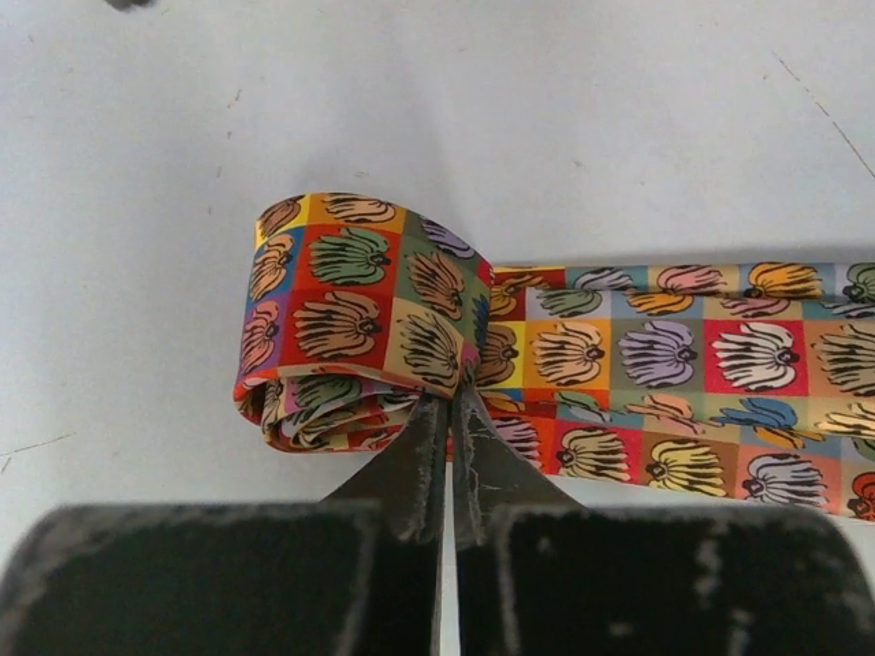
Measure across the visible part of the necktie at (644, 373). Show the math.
Real size ≈ 5.4 cm
Edge pixels: (633, 483), (656, 265)
Size in pixels = √((656 − 633)² + (483 − 265)²) = 219 px
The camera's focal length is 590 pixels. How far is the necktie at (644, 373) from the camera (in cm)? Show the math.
Distance = focal length × real size ÷ size in pixels = 590 × 5.4 ÷ 219 = 14.5 cm
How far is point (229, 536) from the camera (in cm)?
3.3
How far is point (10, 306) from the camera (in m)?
0.225
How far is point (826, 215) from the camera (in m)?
0.158
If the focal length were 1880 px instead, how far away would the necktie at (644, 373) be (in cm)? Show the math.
Distance = focal length × real size ÷ size in pixels = 1880 × 5.4 ÷ 219 = 46.4 cm
